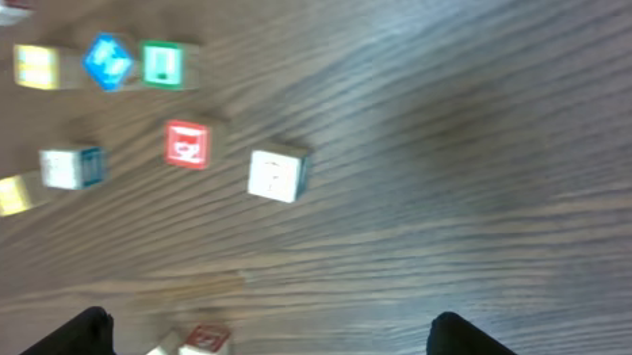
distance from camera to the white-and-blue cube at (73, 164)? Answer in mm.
334 millimetres

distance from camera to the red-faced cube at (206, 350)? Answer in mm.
337 millimetres

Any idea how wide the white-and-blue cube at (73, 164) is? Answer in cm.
3.3 centimetres

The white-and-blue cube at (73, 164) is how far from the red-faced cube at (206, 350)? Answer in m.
0.175 metres

